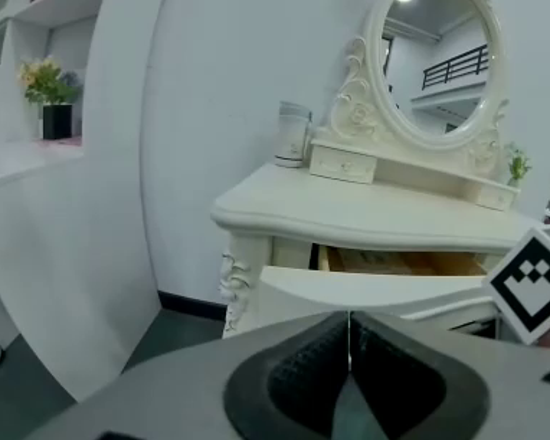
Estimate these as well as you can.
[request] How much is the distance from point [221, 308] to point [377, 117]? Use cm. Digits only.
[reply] 102.2
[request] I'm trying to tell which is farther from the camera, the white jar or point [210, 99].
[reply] point [210, 99]
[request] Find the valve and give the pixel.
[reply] No valve in this image
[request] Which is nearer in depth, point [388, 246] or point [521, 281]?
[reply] point [521, 281]
